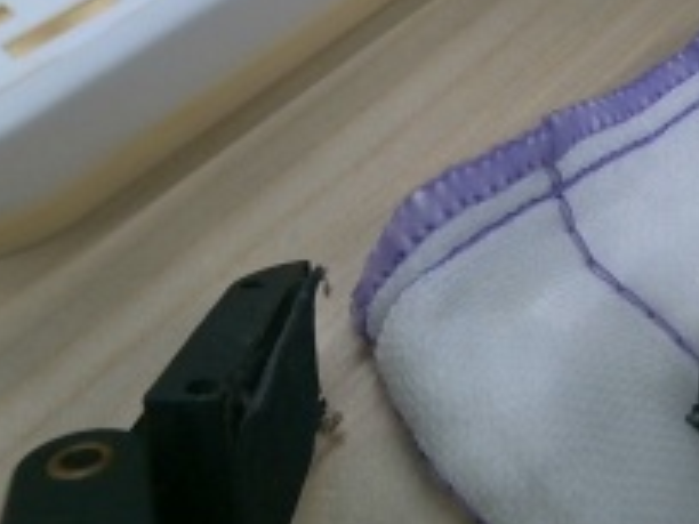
Can you tell if the white fabric at <618, 347> is more than 2 in away from the camera?
A: No
B: Yes
Answer:
B
does the spot at pixel <299, 39> sit further than 2 in away from the lens
A: Yes
B: No
Answer:
A
how far away is the spot at pixel <344, 56> from the camera in this shot
A: 9.2 in
B: 5.9 in
C: 14.5 in
Answer:
B
Can you tell how far the spot at pixel <580, 289> is from the camera?
A: 3.9 in
B: 2.4 in
C: 1.6 in
D: 1.0 in
Answer:
A
Which is further off, the spot at pixel <563, 1> or the spot at pixel <210, 46>?
A: the spot at pixel <563, 1>
B: the spot at pixel <210, 46>
Answer:
A
hey which is further back, the spot at pixel <87, 49> or the spot at pixel <265, 138>
A: the spot at pixel <87, 49>
B: the spot at pixel <265, 138>
Answer:
B
Estimate how far the spot at pixel <265, 138> lies from the white fabric at <618, 347> in the physical scene.
A: 3.0 in
B: 0.7 in
C: 1.4 in
D: 6.3 in
Answer:
A
